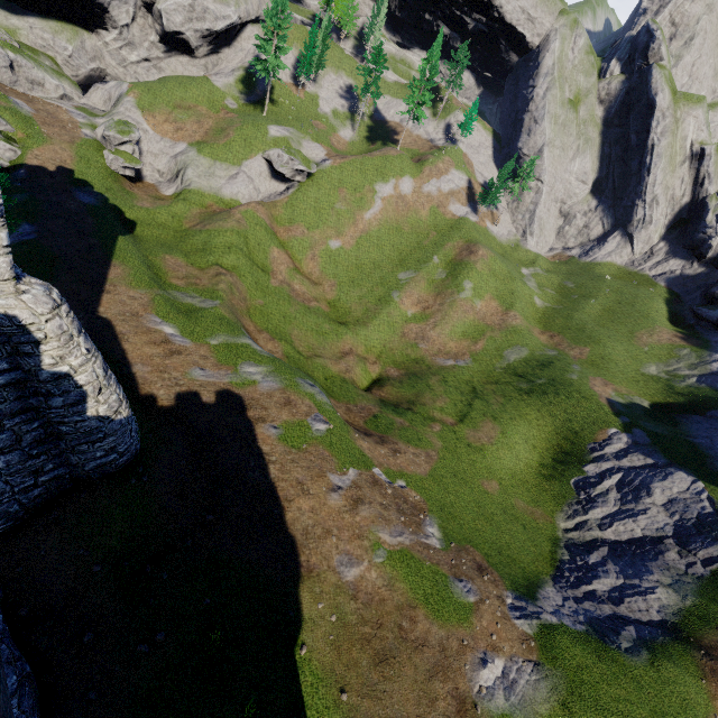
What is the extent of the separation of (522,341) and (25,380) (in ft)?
163

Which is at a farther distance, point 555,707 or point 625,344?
point 625,344

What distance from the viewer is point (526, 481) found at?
3366 centimetres

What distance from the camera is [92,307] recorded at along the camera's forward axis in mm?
26281

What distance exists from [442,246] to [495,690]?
53.3m

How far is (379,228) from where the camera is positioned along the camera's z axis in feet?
185

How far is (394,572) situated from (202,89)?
227ft

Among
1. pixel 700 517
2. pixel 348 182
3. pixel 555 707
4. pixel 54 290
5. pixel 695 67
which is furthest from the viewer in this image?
pixel 695 67

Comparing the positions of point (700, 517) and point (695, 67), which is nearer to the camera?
point (700, 517)

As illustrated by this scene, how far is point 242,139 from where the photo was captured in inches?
2037

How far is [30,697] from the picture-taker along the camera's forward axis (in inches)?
423

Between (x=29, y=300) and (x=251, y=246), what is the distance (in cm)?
3512

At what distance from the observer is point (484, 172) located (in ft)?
226

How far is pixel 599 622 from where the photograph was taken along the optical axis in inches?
846

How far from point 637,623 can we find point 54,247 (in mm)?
49907

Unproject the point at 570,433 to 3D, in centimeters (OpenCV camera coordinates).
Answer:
(2213, 781, 3756)

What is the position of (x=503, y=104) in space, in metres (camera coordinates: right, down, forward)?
(30.09, -53.04, 74.94)

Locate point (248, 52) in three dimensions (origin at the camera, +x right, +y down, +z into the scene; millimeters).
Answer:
(-18757, -52083, 60938)

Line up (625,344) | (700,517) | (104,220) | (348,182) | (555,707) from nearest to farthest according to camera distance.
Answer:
1. (555,707)
2. (700,517)
3. (104,220)
4. (625,344)
5. (348,182)

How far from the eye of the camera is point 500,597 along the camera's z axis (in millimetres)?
21078

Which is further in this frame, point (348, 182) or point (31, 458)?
point (348, 182)

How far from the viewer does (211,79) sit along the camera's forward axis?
57031mm

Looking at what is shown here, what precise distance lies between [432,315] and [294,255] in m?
20.9
